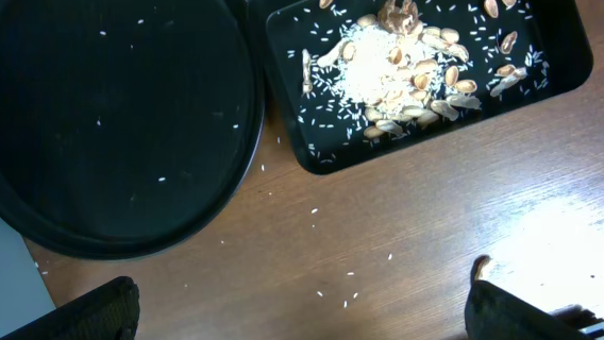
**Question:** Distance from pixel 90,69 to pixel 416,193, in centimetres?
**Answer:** About 38.1cm

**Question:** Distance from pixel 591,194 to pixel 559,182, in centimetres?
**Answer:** About 3.2cm

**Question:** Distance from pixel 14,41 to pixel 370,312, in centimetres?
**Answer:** About 50.2cm

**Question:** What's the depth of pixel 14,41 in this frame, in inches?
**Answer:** About 15.4in

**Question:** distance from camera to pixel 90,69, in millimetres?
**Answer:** About 383mm

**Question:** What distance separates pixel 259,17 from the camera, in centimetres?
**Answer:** About 34.6cm

